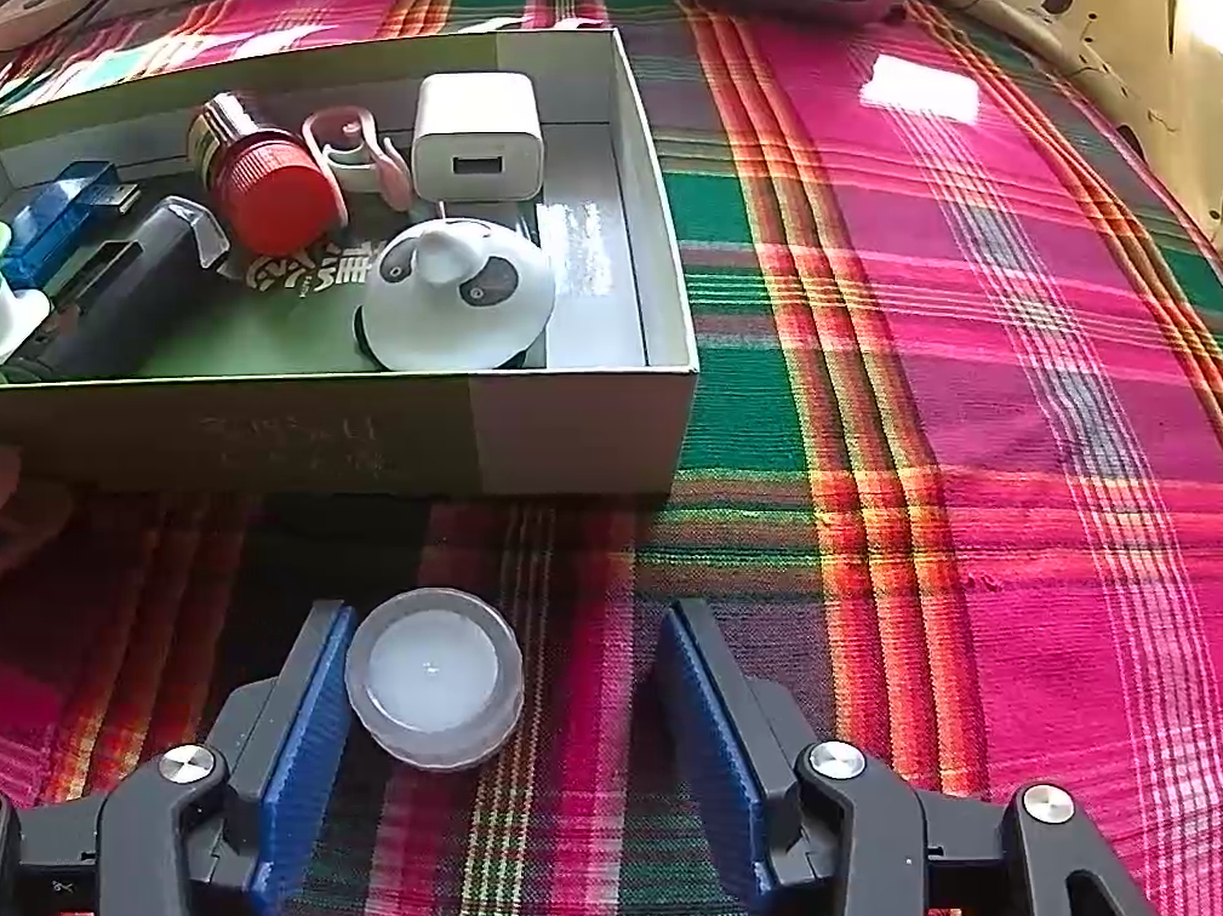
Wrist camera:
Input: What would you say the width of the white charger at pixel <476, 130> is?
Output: 3.2 cm.
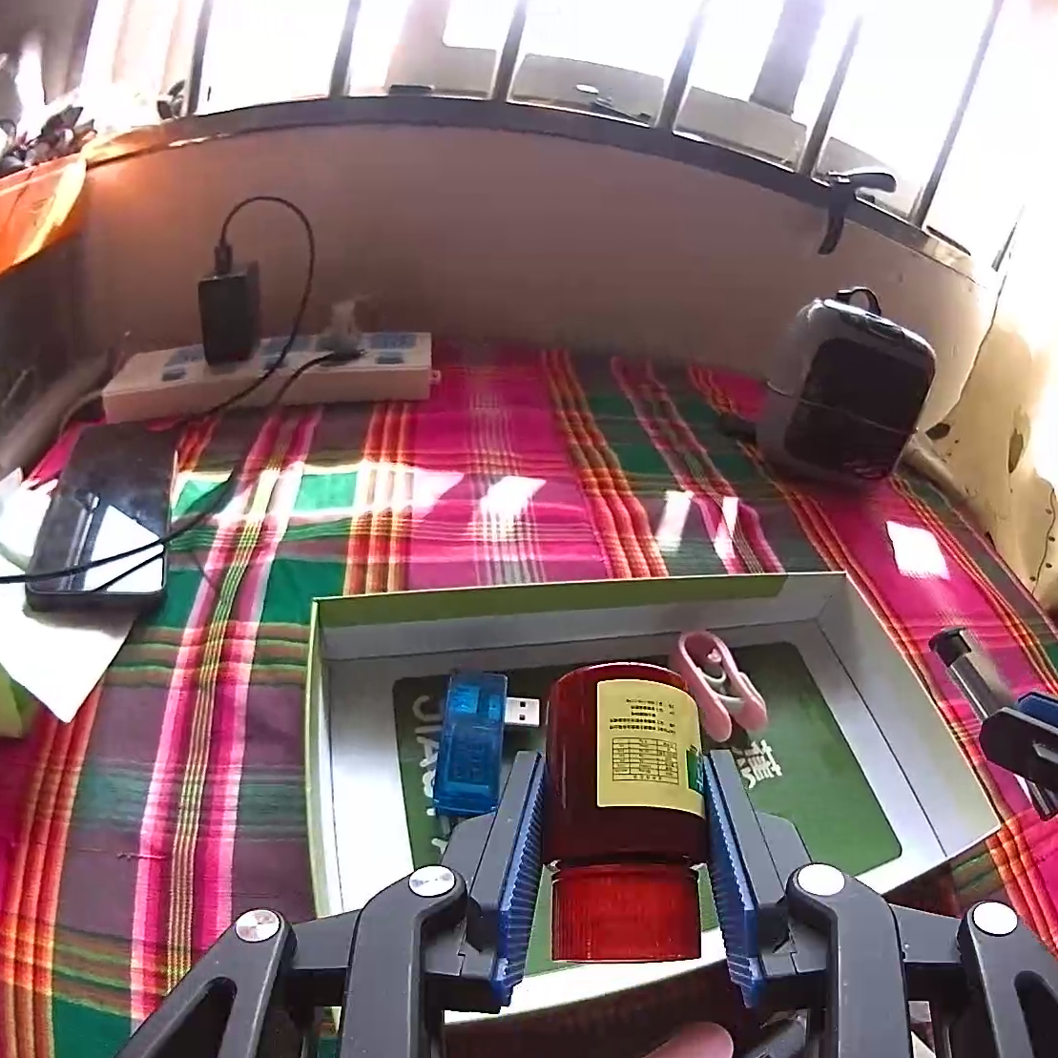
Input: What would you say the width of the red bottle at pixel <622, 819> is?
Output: 2.9 cm.
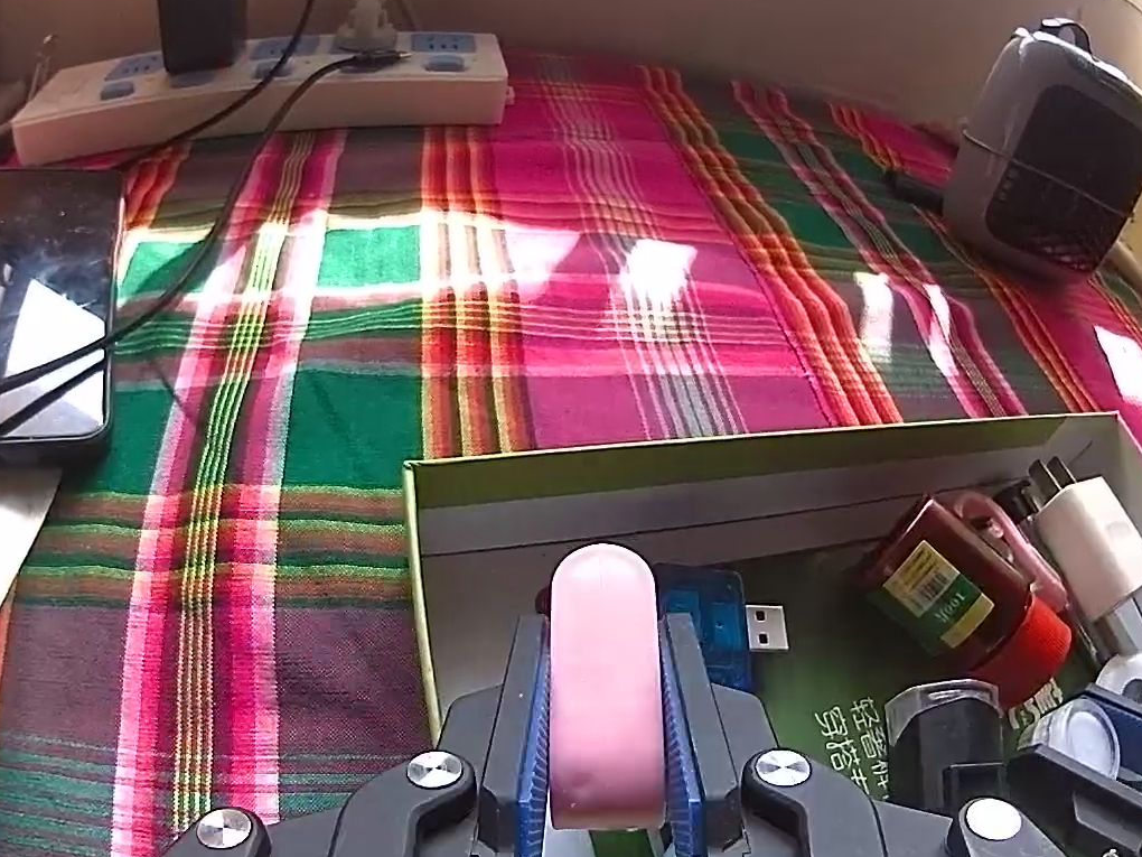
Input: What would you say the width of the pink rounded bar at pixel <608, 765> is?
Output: 1.7 cm.
